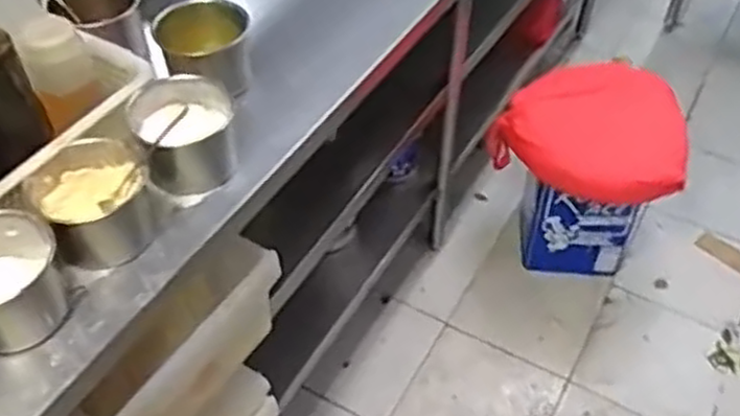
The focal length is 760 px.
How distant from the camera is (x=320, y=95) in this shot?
3.438ft

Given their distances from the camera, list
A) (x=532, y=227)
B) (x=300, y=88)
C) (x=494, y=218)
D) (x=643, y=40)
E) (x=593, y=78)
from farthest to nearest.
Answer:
(x=643, y=40), (x=494, y=218), (x=532, y=227), (x=593, y=78), (x=300, y=88)

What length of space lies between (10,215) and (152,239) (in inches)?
6.14

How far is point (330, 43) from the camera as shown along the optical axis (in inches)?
46.69

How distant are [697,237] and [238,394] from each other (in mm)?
1398

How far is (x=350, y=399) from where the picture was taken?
66.41 inches

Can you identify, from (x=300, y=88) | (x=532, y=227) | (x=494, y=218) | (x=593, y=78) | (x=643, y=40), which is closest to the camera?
(x=300, y=88)

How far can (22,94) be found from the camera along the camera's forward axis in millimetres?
909

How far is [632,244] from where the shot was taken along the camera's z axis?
1.986 metres

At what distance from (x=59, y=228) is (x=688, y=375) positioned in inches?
56.20

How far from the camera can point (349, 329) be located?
1.826 m

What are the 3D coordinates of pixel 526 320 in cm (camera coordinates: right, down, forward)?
(38.2, 27.5, 185.4)

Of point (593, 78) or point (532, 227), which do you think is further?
point (532, 227)

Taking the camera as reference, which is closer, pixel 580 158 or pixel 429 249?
pixel 580 158

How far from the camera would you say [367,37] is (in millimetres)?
1148

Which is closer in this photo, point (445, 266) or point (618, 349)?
point (618, 349)

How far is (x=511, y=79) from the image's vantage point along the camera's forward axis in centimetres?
200.6

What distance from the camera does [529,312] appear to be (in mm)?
1874

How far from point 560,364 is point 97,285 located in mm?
1197

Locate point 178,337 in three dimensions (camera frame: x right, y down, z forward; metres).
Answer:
(-0.224, 0.151, 0.902)

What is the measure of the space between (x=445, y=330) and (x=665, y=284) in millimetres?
577

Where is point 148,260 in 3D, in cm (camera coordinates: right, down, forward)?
(-24.6, 5.9, 86.1)

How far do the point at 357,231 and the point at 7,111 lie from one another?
0.879 m
